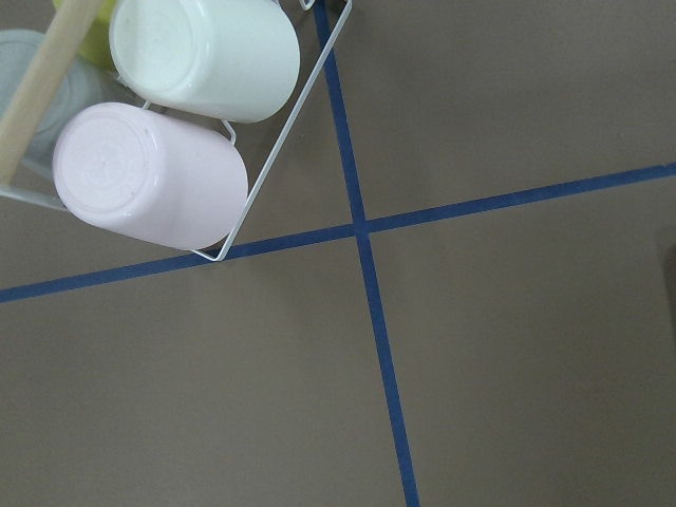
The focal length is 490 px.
range to point (635, 182) - 37.0 cm
point (99, 416) depth from viewpoint - 38.0 cm
3D distance between point (302, 488) and point (492, 79) - 34.4 cm
Euclidean distance point (573, 346) to point (633, 374) - 4.9 cm
point (635, 182) to point (379, 486) dist - 30.1 cm
estimated depth of point (633, 374) - 36.8 cm
point (379, 486) distance to camera - 37.3 cm
